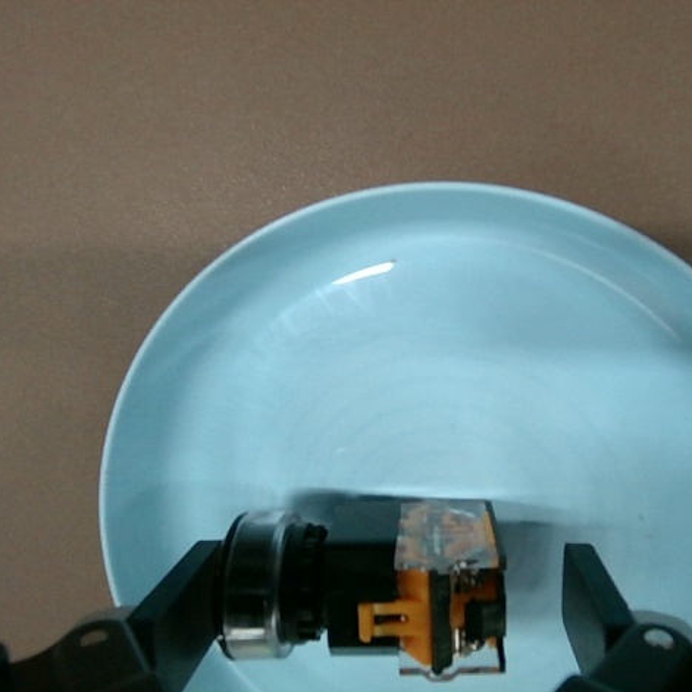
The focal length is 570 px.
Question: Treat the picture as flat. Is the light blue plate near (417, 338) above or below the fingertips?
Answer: above

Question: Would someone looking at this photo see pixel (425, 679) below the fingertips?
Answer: yes

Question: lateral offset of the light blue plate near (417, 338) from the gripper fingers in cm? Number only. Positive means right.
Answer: 0.7

